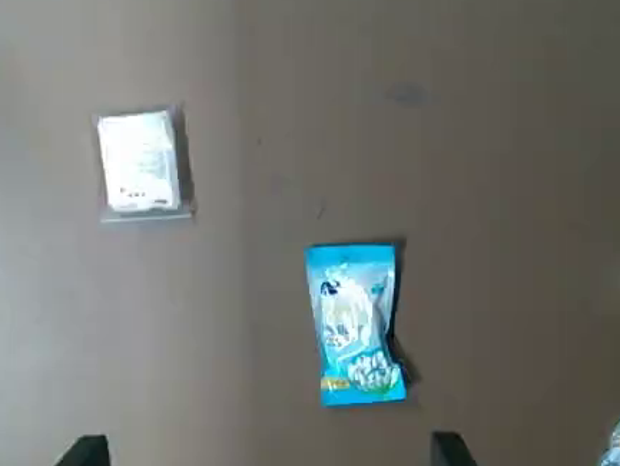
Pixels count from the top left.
The estimate for the length of the gauze packet located at 350,277 is 17.3 centimetres.
The breadth of the gauze packet located at 350,277 is about 8.0 centimetres.
